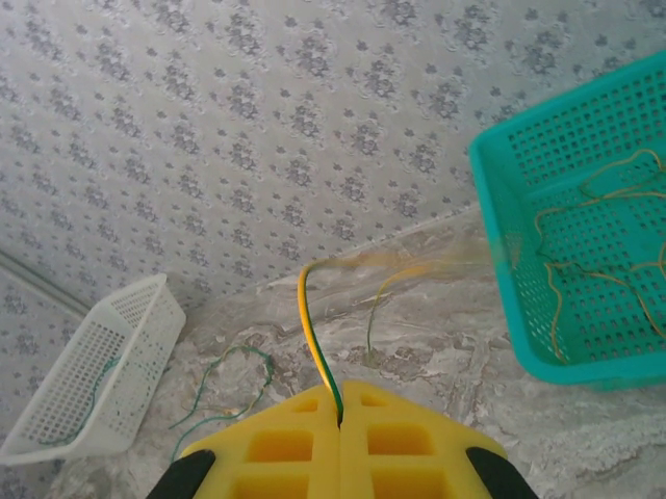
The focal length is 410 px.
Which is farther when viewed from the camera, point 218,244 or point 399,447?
point 218,244

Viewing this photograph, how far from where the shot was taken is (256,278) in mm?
805

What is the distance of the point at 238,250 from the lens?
754mm

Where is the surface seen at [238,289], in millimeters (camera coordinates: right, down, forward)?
(-197, 81, 837)

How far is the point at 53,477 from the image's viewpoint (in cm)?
79.5

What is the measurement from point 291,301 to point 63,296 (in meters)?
0.57

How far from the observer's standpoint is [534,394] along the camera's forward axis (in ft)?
1.26

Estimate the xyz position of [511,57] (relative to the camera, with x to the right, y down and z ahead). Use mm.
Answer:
(205, -223, 466)

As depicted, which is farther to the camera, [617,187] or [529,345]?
[617,187]

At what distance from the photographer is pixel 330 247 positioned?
0.72m

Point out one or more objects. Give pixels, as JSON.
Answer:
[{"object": "yellow-and-green cable", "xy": [304, 313]}]

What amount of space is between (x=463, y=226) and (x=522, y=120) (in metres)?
0.16

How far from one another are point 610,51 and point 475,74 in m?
0.14

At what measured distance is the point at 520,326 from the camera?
0.32m

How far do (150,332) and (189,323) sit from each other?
108mm

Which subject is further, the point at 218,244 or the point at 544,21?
the point at 218,244

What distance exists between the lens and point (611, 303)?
0.40m

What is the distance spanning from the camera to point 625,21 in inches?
16.89
